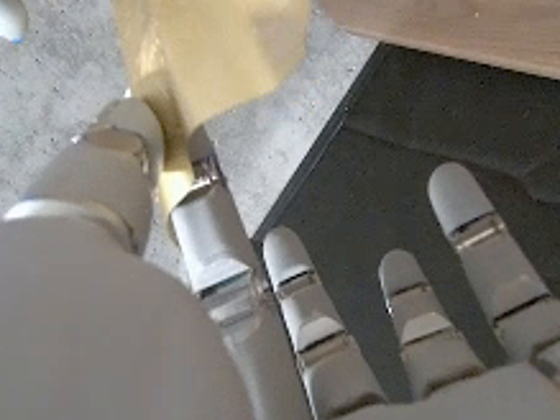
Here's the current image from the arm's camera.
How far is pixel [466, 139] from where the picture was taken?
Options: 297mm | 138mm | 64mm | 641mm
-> 641mm
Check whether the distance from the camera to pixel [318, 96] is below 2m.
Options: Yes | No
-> Yes
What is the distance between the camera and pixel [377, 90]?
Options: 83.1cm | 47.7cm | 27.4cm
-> 83.1cm
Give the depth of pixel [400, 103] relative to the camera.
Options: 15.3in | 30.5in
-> 30.5in
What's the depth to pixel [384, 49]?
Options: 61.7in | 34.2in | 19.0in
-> 34.2in
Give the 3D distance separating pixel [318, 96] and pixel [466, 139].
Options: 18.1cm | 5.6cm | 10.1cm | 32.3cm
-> 32.3cm
